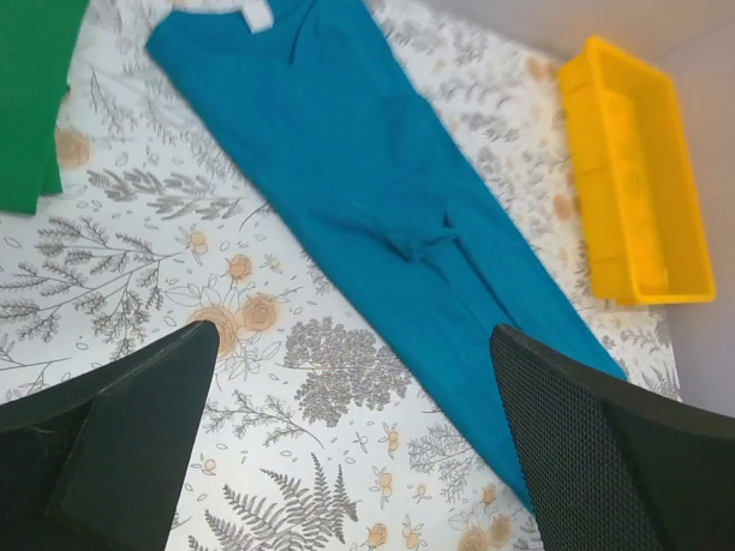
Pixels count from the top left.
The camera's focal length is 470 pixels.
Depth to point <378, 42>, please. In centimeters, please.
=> 48.5 cm
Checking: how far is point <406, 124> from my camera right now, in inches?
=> 19.2 in
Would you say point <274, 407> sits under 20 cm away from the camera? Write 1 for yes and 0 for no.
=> 0
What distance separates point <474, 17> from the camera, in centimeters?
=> 60.5 cm
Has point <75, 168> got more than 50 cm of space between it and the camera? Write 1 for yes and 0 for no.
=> 0
